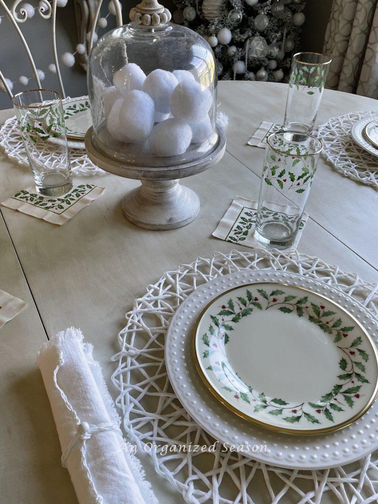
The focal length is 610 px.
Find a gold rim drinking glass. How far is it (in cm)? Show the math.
Pixel: (285, 186)
Edges: (272, 246), (298, 132)
Size in pixels = √((298 − 272)² + (246 − 132)²) = 117 px
Actual size ≈ 16.3 cm
Depth = focal length × actual size ÷ size in pixels = 610 × 16.3 ÷ 117 = 85.0 cm
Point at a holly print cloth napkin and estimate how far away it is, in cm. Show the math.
Pixel: (247, 221)
Edges: (217, 225), (307, 217)
Size in pixels = √((307 − 217)² + (225 − 217)²) = 90 px
Actual size ≈ 13.3 cm
Depth = focal length × actual size ÷ size in pixels = 610 × 13.3 ÷ 90 = 90.1 cm
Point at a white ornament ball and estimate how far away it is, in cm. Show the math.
Pixel: (137, 116)
Edges: (135, 141), (139, 90)
Size in pixels = √((139 − 135)² + (141 − 90)²) = 51 px
Actual size ≈ 6.8 cm
Depth = focal length × actual size ÷ size in pixels = 610 × 6.8 ÷ 51 = 81.3 cm
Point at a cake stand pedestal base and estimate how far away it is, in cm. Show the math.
Pixel: (161, 205)
Edges: (122, 205), (198, 205)
Size in pixels = 198 − 122 = 76 px
Actual size ≈ 11.4 cm
Depth = focal length × actual size ÷ size in pixels = 610 × 11.4 ÷ 76 = 91.5 cm
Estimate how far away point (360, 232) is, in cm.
88.7
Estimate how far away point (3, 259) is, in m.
0.84
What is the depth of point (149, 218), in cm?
90.0
